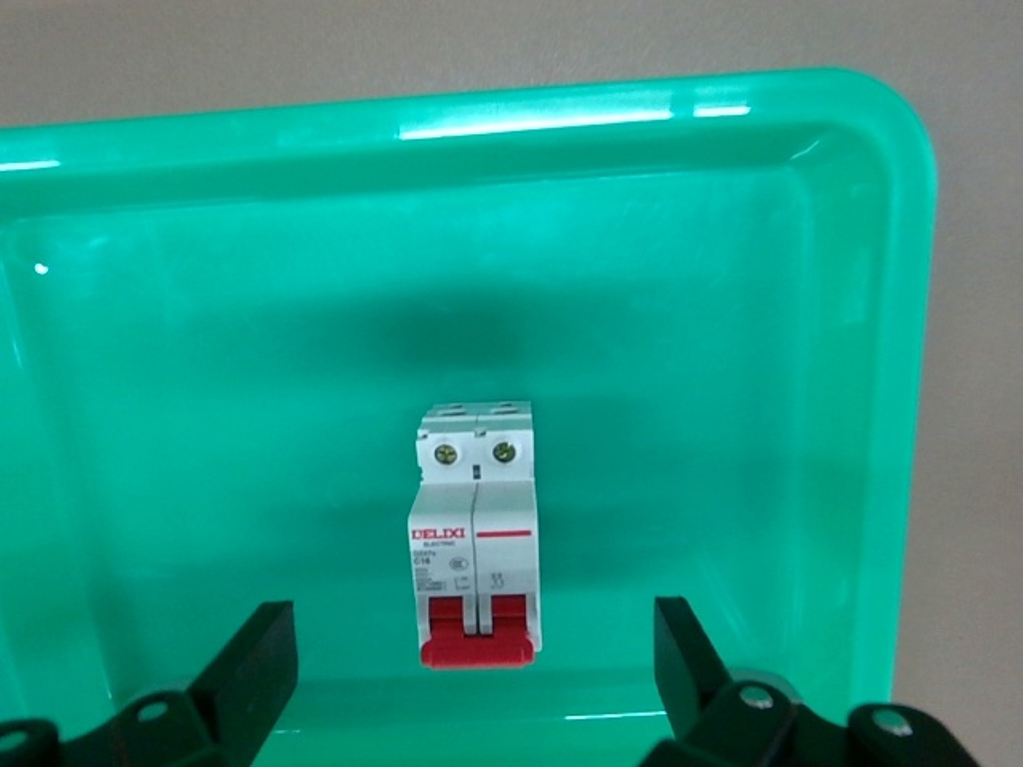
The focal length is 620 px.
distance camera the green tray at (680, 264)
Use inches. Estimated at 8.6 in.
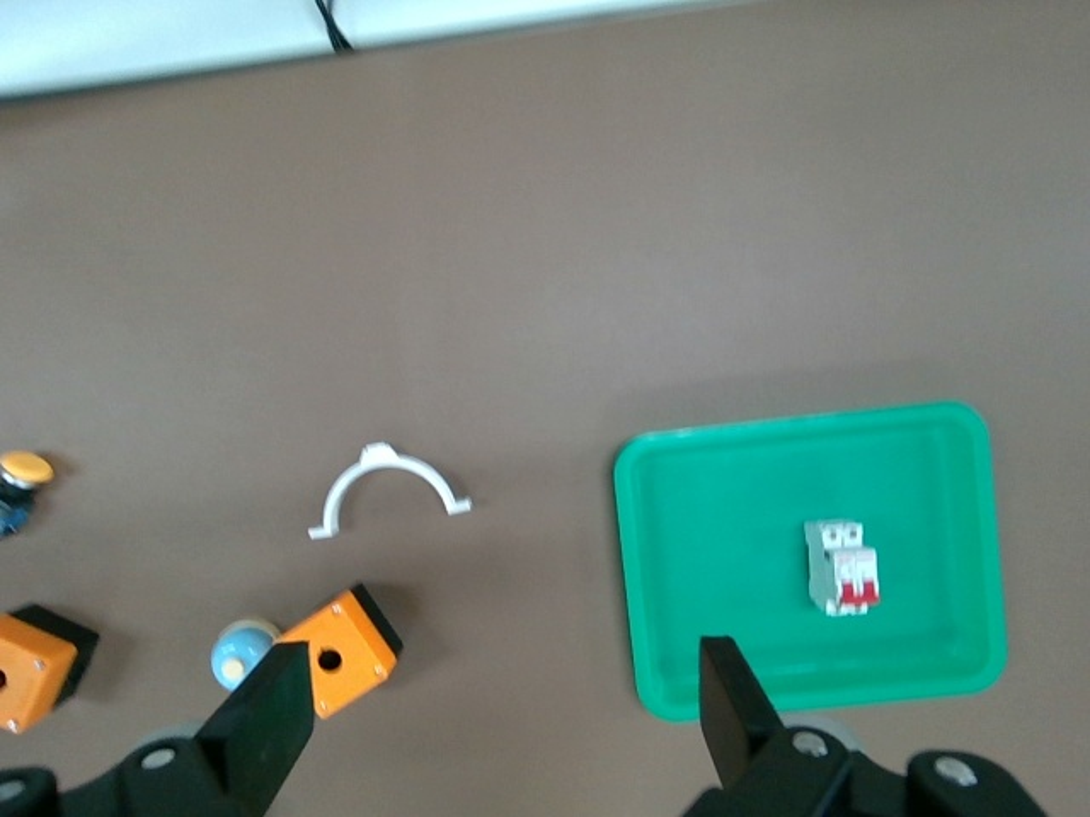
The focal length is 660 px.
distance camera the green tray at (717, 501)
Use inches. Estimated at 24.2 in.
